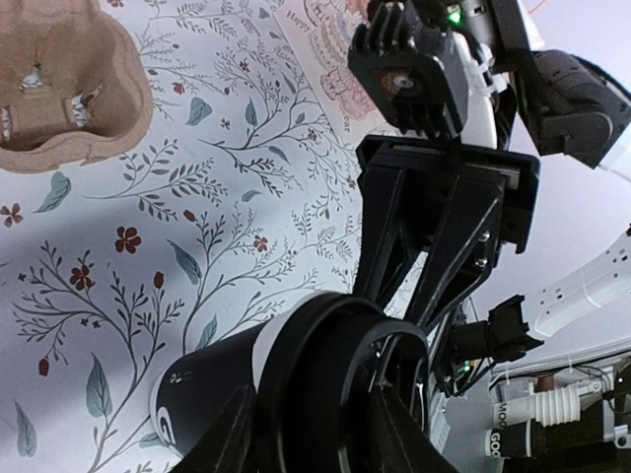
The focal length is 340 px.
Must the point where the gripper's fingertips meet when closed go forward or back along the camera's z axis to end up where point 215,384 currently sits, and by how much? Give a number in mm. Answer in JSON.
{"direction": "forward", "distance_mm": 20}

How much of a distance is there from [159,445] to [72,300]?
0.090m

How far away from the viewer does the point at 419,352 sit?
0.389 ft

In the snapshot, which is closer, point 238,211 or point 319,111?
point 238,211

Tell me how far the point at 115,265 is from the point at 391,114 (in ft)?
0.513

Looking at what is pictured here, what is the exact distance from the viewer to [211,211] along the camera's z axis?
0.224 m

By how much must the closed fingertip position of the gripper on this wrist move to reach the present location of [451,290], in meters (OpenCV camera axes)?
(0.068, -0.023, 0.061)

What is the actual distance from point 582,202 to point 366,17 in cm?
52.4

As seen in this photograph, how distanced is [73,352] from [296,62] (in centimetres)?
38.8

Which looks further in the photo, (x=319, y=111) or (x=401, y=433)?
(x=319, y=111)

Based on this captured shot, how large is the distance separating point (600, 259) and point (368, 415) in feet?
1.368

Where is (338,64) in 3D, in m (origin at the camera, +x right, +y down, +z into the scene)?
(0.031, -0.200, 0.368)

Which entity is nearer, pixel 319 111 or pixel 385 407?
pixel 385 407

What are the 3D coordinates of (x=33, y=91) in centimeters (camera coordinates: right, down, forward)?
(-16.1, -8.1, 13.5)

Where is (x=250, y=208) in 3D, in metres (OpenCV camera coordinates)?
(-0.048, -0.018, 0.256)

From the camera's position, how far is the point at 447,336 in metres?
0.480

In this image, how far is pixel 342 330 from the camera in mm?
93

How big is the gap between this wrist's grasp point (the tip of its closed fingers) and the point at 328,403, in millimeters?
19

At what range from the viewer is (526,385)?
2.229 feet

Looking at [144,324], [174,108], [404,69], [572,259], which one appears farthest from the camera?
[572,259]

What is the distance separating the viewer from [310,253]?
0.295 meters

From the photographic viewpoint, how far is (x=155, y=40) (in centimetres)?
22.1

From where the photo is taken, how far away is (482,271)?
6.17 inches

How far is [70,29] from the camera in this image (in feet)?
0.426

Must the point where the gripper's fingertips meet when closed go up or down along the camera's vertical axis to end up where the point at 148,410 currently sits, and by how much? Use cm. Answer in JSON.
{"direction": "down", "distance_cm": 4.3}

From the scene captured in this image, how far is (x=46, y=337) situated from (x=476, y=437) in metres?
0.687

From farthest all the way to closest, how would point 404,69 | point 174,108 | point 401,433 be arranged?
point 174,108
point 404,69
point 401,433
